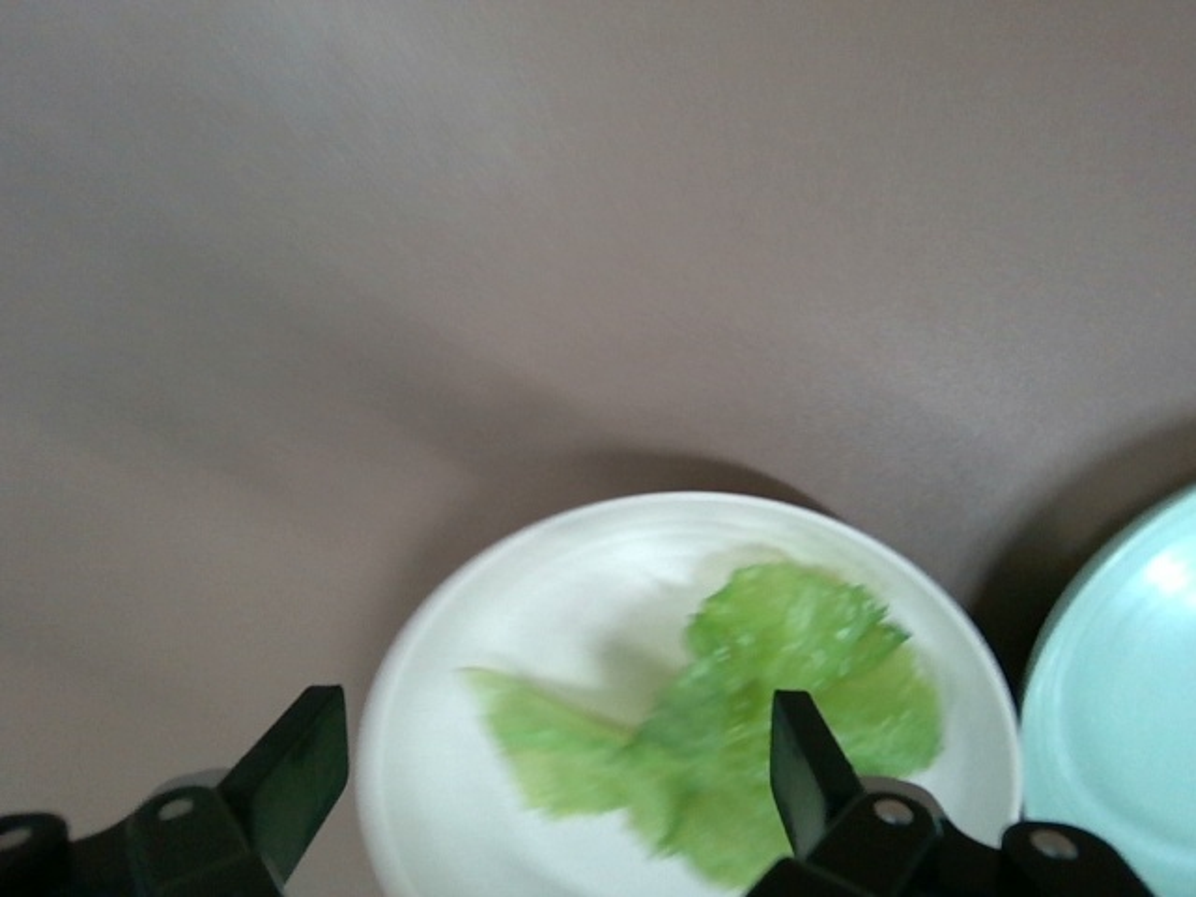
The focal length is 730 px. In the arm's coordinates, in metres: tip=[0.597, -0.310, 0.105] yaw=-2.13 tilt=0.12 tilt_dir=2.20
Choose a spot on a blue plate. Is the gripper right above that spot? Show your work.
Blue plate: pixel (1110, 692)
Where the gripper would land: (585, 584)
Error right in the image ~ 0.178 m
Error up in the image ~ -0.037 m
Image right, in the arm's axes = (cos(yaw), sin(yaw)) = (cos(-2.13), sin(-2.13)) = (-0.531, -0.848)
Image up, in the arm's axes = (-sin(yaw), cos(yaw)) = (0.848, -0.531)
Move = error right * image right + error up * image up = 0.178 * (-0.531, -0.848) + (-0.037) * (0.848, -0.531) = (-0.126, -0.131) m
Goal = tip + move = (0.597, -0.310) + (-0.126, -0.131) = (0.471, -0.441) m
Length of the move = sqrt((-0.126)**2 + (-0.131)**2) = 0.182 m
Lined up (within 0.02 m)? 0.182 >= 0.02, so no
